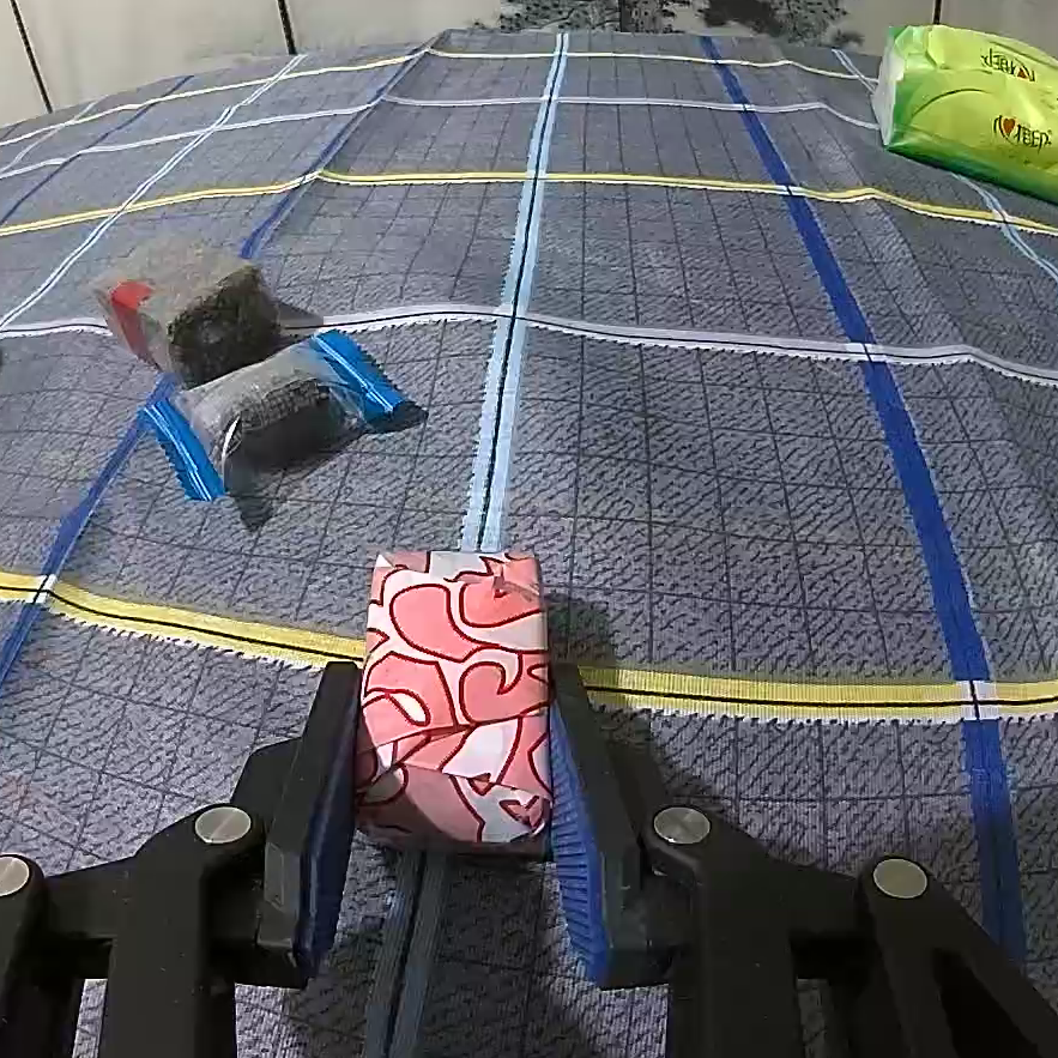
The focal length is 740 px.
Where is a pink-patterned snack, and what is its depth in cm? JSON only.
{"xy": [453, 744], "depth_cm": 10.4}
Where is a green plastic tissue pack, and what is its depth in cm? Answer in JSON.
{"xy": [985, 107], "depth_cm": 23.6}
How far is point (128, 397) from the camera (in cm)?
21.3
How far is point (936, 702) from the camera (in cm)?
11.5
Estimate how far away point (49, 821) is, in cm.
12.2
